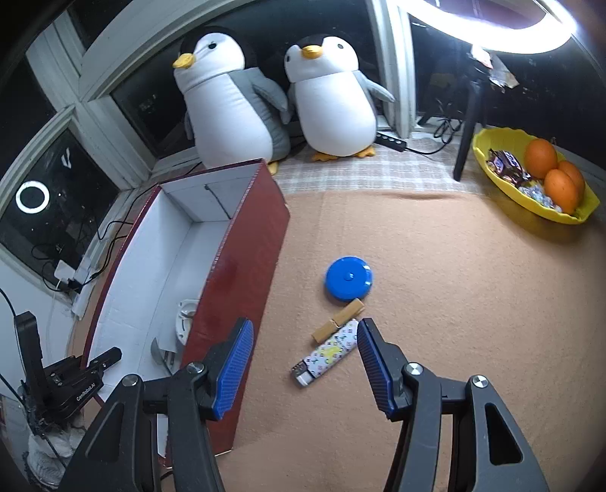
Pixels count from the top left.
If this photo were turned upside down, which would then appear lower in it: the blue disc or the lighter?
The blue disc.

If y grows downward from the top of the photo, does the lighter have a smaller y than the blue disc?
No.

